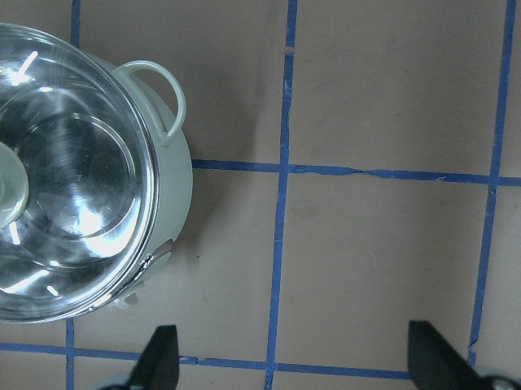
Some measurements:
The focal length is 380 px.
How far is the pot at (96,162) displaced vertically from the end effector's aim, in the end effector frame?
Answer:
Relative to where the jaws point in the wrist view, the pot is 70 mm up.
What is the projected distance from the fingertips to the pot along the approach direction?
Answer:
Along the gripper's pointing direction, the pot lies ahead of the fingertips by 244 mm.
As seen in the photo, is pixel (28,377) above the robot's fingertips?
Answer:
No.
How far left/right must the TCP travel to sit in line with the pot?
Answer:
Measured sideways from the fingers, the position of the pot is 188 mm to the left.
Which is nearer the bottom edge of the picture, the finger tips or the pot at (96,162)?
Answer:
The finger tips are closer to the bottom edge than the pot at (96,162).
